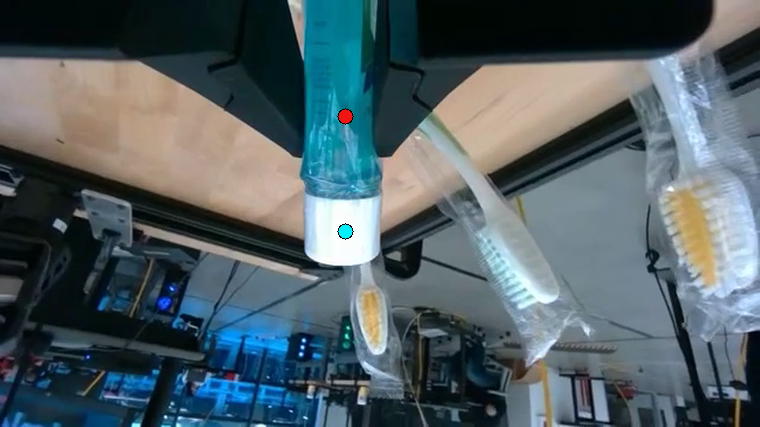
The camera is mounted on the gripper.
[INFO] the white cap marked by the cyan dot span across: 0.8 inches
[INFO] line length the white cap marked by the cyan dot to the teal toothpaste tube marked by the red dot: 1.1 inches
